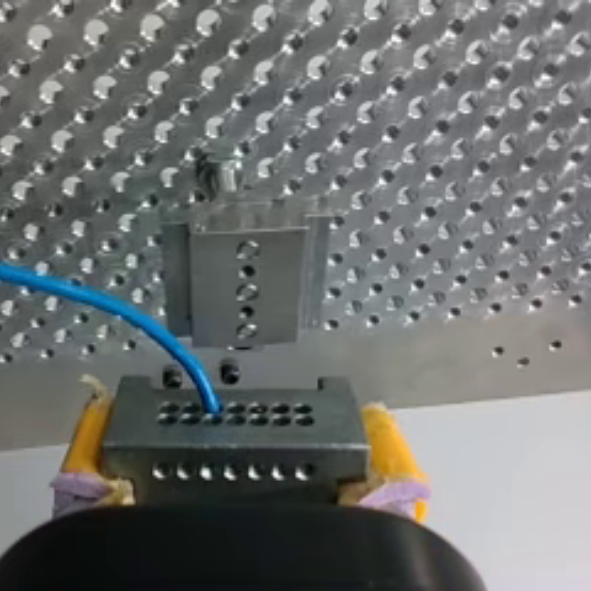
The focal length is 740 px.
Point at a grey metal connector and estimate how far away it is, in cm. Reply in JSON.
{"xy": [232, 434], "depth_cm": 11.6}
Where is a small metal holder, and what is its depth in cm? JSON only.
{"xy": [240, 286], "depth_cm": 19.9}
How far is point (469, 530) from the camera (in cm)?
84.5
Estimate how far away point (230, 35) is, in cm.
27.0
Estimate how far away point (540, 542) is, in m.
0.83
